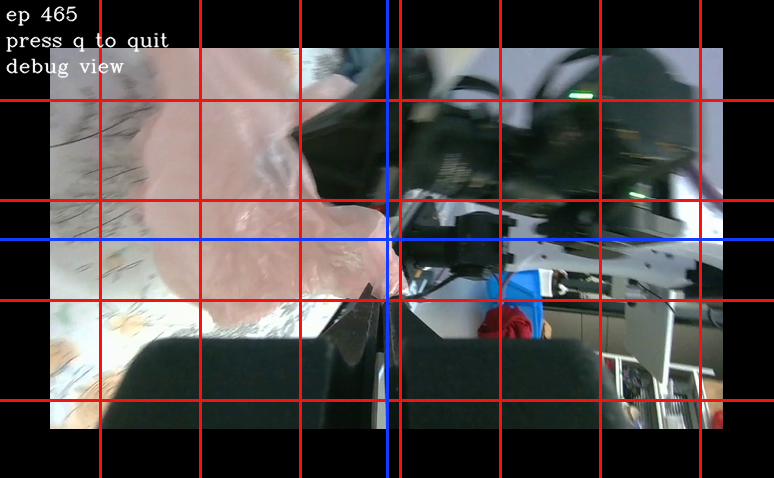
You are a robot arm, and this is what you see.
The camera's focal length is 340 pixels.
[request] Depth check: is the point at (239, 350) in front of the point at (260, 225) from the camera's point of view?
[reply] yes
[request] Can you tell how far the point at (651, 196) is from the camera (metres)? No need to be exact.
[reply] 0.23 m
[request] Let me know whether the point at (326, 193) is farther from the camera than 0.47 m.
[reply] no
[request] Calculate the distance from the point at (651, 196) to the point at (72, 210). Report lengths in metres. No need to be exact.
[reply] 0.36 m
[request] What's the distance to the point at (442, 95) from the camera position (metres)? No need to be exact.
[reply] 0.18 m
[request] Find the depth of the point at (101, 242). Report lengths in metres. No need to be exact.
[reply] 0.20 m
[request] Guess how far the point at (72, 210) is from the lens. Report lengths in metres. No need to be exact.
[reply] 0.19 m
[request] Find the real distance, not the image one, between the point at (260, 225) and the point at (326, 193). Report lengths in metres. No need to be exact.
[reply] 0.07 m
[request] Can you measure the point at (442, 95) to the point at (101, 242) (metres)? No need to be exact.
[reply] 0.21 m
